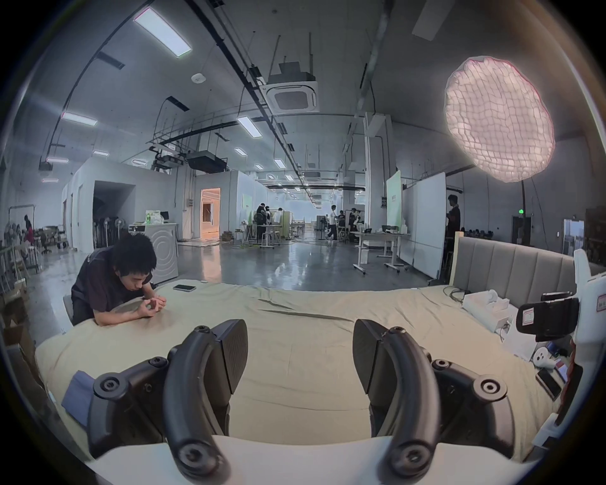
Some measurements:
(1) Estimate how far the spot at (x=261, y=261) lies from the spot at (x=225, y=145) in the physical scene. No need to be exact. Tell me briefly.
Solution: approx 5.6 m
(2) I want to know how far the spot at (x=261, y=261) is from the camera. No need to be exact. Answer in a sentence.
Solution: It's 4.0 m away.
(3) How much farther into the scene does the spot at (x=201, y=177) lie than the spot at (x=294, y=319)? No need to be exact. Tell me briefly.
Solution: Looks like 6.1 m.
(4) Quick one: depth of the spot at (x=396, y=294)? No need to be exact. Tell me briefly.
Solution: Approximately 1.0 m.
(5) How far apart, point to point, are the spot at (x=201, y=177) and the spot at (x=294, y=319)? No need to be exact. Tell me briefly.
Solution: 8.2 m
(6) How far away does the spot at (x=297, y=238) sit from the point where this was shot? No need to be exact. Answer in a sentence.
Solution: Its depth is about 6.8 m.
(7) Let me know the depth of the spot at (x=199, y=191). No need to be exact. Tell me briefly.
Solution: About 6.8 m from the camera.
